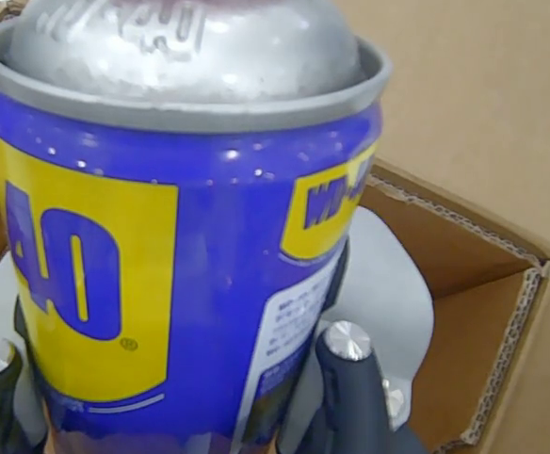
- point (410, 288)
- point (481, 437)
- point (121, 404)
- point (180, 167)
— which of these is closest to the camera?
point (180, 167)

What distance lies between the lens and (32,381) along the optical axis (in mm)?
85

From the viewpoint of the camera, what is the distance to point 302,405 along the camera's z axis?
0.093 m

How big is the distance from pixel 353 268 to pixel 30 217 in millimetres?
68

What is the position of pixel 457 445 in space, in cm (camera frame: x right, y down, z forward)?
(7.5, 9.2, 20.0)

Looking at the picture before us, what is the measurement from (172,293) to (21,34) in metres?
0.042

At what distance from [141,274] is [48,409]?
53mm

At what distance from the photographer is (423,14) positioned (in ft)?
0.762

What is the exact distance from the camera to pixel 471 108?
22.6cm

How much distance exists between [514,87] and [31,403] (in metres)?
0.238

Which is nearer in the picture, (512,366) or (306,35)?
(306,35)

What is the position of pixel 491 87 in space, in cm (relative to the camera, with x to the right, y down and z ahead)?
(9.9, -6.5, 22.8)

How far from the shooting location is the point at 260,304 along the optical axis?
68mm

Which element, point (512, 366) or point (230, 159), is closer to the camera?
point (230, 159)

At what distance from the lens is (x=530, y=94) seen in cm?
22.9

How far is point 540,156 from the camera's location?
22.5 cm

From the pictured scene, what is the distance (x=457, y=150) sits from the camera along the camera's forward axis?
0.222 meters
